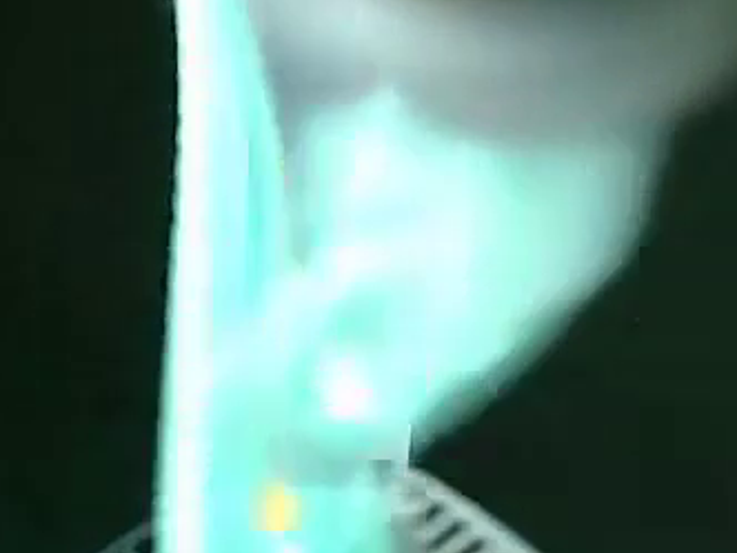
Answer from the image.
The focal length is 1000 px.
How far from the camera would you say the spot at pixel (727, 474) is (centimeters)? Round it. Approx. 29 centimeters
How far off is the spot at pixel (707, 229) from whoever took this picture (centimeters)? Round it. Approx. 32 centimeters
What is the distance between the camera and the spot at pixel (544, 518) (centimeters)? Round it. Approx. 29 centimeters
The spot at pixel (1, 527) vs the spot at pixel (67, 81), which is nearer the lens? The spot at pixel (1, 527)
